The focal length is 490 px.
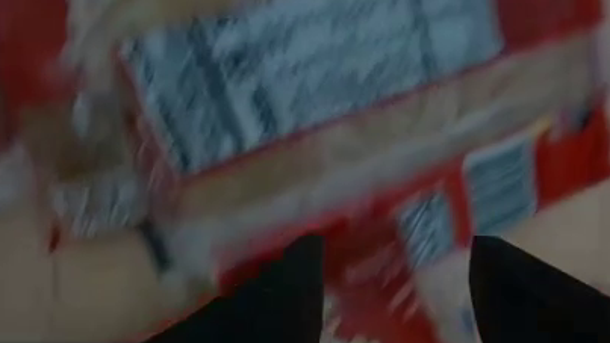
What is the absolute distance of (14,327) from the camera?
152 mm

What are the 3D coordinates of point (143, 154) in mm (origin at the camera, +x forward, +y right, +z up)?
(137, -43, 4)

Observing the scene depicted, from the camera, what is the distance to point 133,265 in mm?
157

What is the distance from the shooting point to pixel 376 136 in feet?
0.479

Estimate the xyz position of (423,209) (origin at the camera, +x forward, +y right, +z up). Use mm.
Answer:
(154, 38, -12)

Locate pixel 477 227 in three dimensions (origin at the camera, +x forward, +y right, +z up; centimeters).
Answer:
(16.4, 6.0, -1.9)

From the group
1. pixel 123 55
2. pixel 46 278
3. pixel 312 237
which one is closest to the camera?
pixel 312 237

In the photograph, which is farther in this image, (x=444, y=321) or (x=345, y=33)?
(x=444, y=321)

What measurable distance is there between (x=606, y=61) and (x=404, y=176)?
89mm

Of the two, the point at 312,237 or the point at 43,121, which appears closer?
the point at 312,237

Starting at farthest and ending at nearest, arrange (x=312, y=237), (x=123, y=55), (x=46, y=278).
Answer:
(x=46, y=278)
(x=123, y=55)
(x=312, y=237)

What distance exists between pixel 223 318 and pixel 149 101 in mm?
81

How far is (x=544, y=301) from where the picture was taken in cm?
6.9

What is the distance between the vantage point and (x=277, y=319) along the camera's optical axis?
6.9 centimetres

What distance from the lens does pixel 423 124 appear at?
5.87 inches

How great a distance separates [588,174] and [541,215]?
0.023 metres

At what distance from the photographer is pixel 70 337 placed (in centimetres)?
15.4

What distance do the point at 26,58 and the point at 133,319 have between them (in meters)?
0.081

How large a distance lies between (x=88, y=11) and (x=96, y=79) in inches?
0.69

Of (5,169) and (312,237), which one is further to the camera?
(5,169)

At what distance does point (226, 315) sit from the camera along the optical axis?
2.74 inches

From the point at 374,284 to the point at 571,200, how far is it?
3.78 inches

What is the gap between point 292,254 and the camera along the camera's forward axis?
0.306 feet
